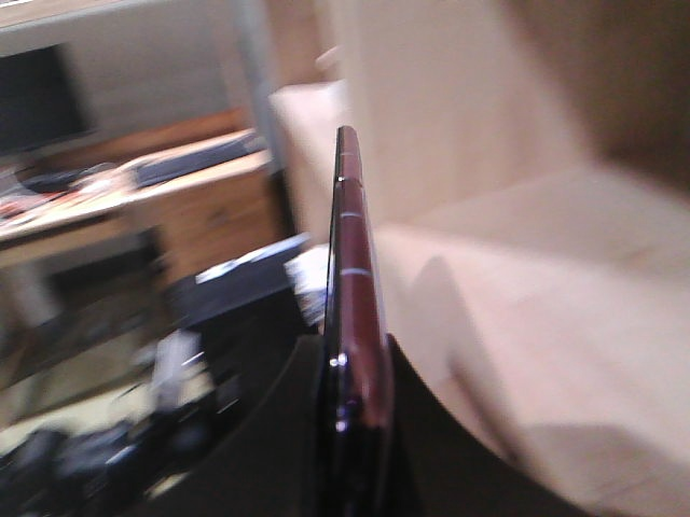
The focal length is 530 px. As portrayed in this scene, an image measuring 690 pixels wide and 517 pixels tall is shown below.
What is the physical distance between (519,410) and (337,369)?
19.9 cm

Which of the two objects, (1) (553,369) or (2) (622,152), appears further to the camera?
(2) (622,152)

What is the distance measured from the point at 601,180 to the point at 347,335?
0.435 m

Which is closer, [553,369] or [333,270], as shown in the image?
[333,270]

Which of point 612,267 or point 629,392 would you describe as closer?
point 629,392

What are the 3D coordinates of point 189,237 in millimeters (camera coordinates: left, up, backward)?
(556, 12, -1905)

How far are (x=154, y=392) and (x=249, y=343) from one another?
93.8 cm

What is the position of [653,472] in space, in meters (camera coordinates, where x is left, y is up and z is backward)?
(-0.126, -0.095, -0.219)

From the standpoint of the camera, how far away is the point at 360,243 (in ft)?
0.347

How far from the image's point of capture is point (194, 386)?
496mm

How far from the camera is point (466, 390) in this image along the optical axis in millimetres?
288

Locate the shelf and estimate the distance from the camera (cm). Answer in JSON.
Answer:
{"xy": [539, 324], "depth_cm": 30.8}

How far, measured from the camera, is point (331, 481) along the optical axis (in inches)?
3.24

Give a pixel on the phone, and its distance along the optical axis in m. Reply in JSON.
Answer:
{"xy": [353, 238], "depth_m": 0.106}

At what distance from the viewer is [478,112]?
41.5cm

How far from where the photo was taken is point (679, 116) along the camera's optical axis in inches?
19.12

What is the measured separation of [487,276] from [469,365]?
8.5 cm

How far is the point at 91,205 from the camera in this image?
5.968 ft

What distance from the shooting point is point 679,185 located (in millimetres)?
430
